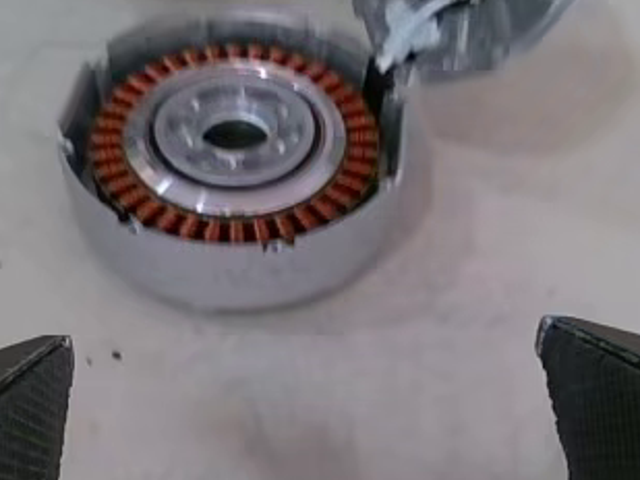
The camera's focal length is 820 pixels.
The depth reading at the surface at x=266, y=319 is 0.20 meters.
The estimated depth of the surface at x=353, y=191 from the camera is 0.20 meters.
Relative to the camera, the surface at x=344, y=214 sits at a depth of 0.20 meters.
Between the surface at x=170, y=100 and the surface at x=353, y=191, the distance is 0.06 meters.
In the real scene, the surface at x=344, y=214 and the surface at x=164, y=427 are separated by 0.07 meters, point to point.
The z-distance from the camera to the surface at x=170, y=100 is 0.22 meters.
